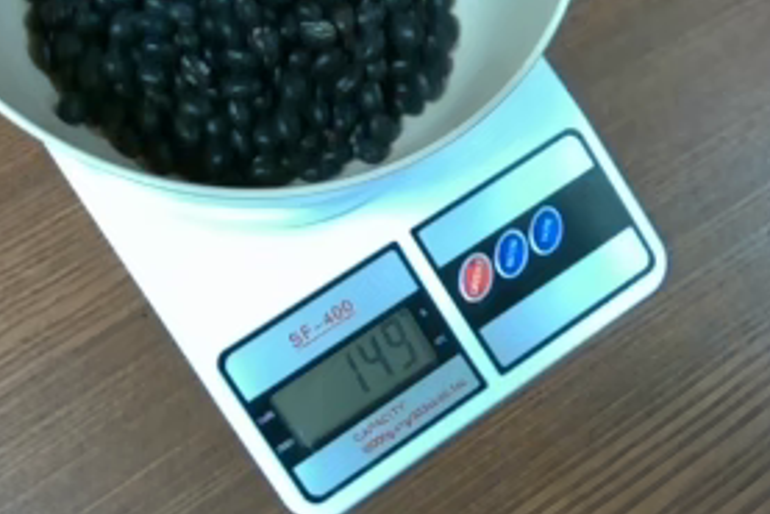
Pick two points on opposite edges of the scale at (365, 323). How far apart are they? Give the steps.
Real size ≈ 15.0 cm
Edges: (182, 347), (566, 91)
Apparent size = sqrt((566 - 182)^2 + (347 - 91)^2) = 462 px
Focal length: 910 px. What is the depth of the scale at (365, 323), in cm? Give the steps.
Distance from the camera = focal length * real size / apparent size = 910 * 15.0 / 462 = 29.5 cm
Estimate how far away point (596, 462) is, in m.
0.31
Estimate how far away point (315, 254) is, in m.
0.28
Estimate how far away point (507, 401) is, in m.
0.31
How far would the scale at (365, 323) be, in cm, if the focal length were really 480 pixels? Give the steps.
Distance from the camera = focal length * real size / apparent size = 480 * 15.0 / 462 = 15.6 cm
